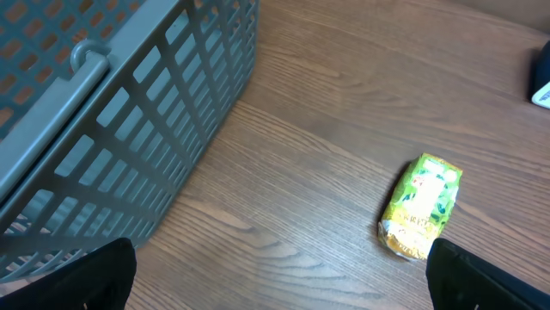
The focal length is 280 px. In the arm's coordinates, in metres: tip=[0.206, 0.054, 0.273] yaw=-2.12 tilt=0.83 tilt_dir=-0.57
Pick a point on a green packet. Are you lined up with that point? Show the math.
Green packet: at (417, 213)
Spot straight below the gripper: (268, 262)
Gap right in the picture ≈ 0.184 m
Gap up in the picture ≈ 0.058 m
Picture right, in the arm's axes = (cos(yaw), sin(yaw)) = (cos(-2.12), sin(-2.12)) = (-0.522, -0.853)
Picture up, in the arm's axes = (-sin(yaw), cos(yaw)) = (0.853, -0.522)
Move = gap right · picture right + gap up · picture up = 0.184 · (-0.522, -0.853) + 0.058 · (0.853, -0.522) = (-0.047, -0.187) m
Target = tip + move = (0.206, 0.054) + (-0.047, -0.187) = (0.159, -0.133) m
Distance to move = √((-0.047)² + (-0.187)²) = 0.193 m
Lined up (within 0.02 m)? 0.193 ≥ 0.02, so no
